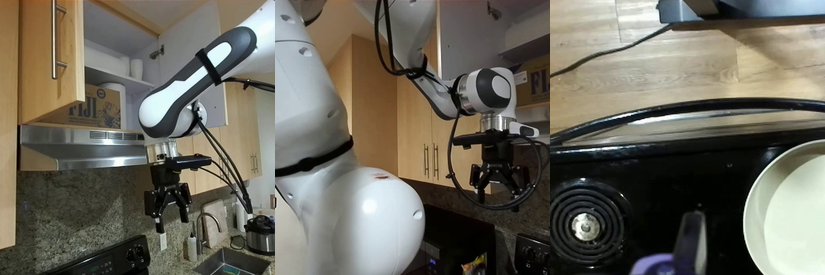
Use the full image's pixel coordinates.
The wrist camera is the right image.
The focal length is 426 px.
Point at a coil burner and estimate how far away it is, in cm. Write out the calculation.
Location: (586, 226)
Opposite edges: (584, 187), (584, 264)
Apparent span = 264 - 187 = 77 px
Physical span ~ 14.7 cm
Depth = focal length * physical span / apparent span = 426 * 14.7 / 77 = 81.3 cm
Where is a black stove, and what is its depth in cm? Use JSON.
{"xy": [681, 176], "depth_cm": 76.8}
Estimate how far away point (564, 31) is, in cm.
155.7
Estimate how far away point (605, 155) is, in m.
0.761
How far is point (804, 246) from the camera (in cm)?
77.7
